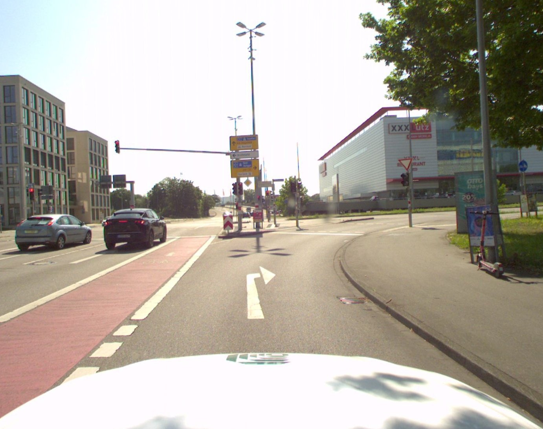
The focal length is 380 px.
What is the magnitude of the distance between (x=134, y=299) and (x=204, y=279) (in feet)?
6.57

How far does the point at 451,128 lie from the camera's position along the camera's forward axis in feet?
54.3

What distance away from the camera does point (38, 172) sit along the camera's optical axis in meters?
69.0

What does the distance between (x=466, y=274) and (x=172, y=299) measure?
5588mm

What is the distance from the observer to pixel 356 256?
11.0 meters

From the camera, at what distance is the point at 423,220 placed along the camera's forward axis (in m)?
27.2

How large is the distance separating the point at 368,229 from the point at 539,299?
1673cm

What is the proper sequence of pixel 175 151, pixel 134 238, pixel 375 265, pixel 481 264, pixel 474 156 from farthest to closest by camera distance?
pixel 474 156
pixel 175 151
pixel 134 238
pixel 375 265
pixel 481 264

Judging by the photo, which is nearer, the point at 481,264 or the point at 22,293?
the point at 22,293

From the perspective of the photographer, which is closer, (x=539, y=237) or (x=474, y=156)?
(x=539, y=237)

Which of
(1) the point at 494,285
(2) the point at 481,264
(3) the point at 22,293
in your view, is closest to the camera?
(1) the point at 494,285

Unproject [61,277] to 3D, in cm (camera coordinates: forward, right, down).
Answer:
(897, -508, 149)

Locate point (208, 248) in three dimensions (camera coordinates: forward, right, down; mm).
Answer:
(15288, -2569, 1344)

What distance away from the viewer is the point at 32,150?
220 ft

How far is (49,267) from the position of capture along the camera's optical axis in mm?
10719

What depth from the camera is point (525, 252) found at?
9.12 m

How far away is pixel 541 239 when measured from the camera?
11.1 metres

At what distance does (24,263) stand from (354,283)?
10392 mm

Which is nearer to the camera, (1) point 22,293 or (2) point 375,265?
(1) point 22,293

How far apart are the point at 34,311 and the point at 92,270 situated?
406 centimetres

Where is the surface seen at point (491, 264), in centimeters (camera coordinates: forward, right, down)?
(743, 412, 93)

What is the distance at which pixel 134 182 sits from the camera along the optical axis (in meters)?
50.5

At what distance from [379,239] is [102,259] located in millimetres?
10335
